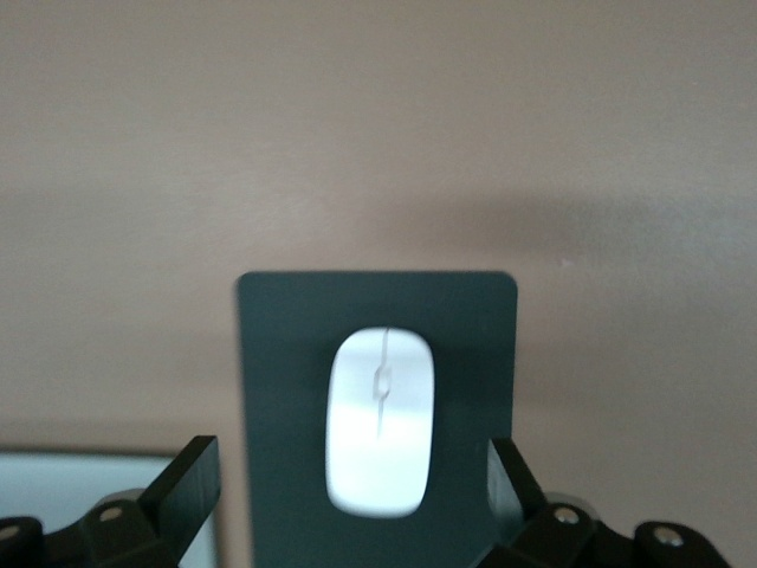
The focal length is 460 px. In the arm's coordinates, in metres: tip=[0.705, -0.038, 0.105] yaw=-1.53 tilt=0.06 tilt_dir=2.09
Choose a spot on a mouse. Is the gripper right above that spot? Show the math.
Mouse: pixel (381, 421)
Where the gripper would land: (372, 381)
Gap right in the picture ≈ 0.004 m
Gap up in the picture ≈ -0.023 m
Picture right, in the arm's axes = (cos(yaw), sin(yaw)) = (cos(-1.53), sin(-1.53)) = (0.041, -0.999)
Picture up, in the arm's axes = (-sin(yaw), cos(yaw)) = (0.999, 0.041)
Move = gap right · picture right + gap up · picture up = 0.004 · (0.041, -0.999) + (-0.023) · (0.999, 0.041) = (-0.023, -0.005) m
New position = tip + move = (0.705, -0.038) + (-0.023, -0.005) = (0.682, -0.043) m
Length of the move = √((-0.023)² + (-0.005)²) = 0.024 m
Lined up (within 0.02 m)? 0.024 ≥ 0.02, so no
